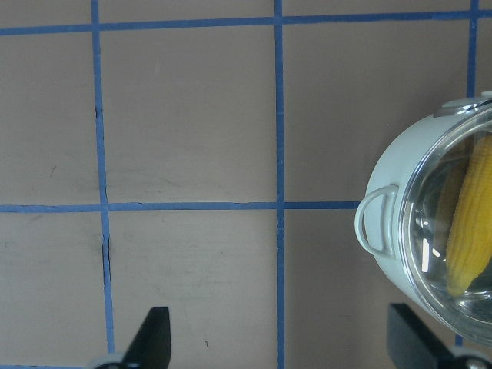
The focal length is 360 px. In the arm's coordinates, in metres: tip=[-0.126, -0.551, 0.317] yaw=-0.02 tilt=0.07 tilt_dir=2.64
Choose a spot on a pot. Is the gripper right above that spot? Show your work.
Pot: pixel (405, 211)
Going straight down, the gripper lands at: (272, 211)
Gap right in the image ≈ 0.124 m
Gap up in the image ≈ 0.019 m
Image right, in the arm's axes = (cos(yaw), sin(yaw)) = (cos(-0.02), sin(-0.02)) = (1.000, -0.020)
Image up, in the arm's axes = (-sin(yaw), cos(yaw)) = (0.020, 1.000)
Move = gap right · image right + gap up · image up = 0.124 · (1.000, -0.020) + 0.019 · (0.020, 1.000) = (0.124, 0.017) m
Goal = tip + move = (-0.126, -0.551) + (0.124, 0.017) = (-0.002, -0.534) m
Length of the move = √(0.124² + 0.017²) = 0.125 m
Lined up (within 0.02 m)? 0.125 ≥ 0.02, so no
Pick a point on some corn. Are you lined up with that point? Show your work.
Corn: pixel (469, 249)
Going straight down, the gripper lands at: (272, 211)
Gap right in the image ≈ 0.211 m
Gap up in the image ≈ -0.029 m
Image right, in the arm's axes = (cos(yaw), sin(yaw)) = (cos(-0.02), sin(-0.02)) = (1.000, -0.020)
Image up, in the arm's axes = (-sin(yaw), cos(yaw)) = (0.020, 1.000)
Move = gap right · image right + gap up · image up = 0.211 · (1.000, -0.020) + (-0.029) · (0.020, 1.000) = (0.210, -0.033) m
Goal = tip + move = (-0.126, -0.551) + (0.210, -0.033) = (0.084, -0.584) m
Length of the move = √(0.210² + (-0.033)²) = 0.213 m
Lined up (within 0.02 m)? 0.213 ≥ 0.02, so no
